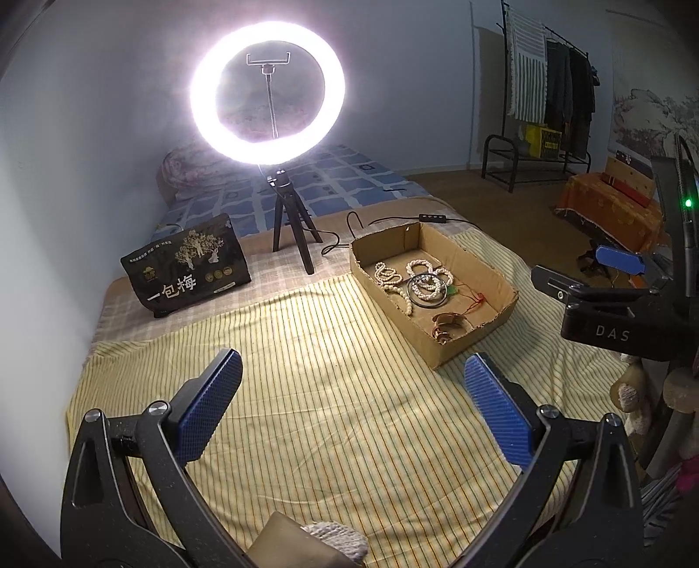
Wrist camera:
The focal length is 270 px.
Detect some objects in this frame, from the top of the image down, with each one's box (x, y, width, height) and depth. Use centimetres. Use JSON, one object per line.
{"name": "ring light", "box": [190, 21, 155, 144], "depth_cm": 28.8}
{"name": "black snack bag", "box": [121, 214, 130, 103], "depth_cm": 44.0}
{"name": "cardboard box", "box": [350, 223, 168, 146], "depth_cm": 53.1}
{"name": "striped towel", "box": [67, 230, 559, 338], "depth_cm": 29.8}
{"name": "white bead bracelet", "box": [374, 262, 29, 23], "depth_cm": 48.5}
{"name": "white bead bracelet", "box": [411, 273, 31, 28], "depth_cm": 45.6}
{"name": "brown bracelet", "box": [432, 312, 39, 32], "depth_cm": 37.8}

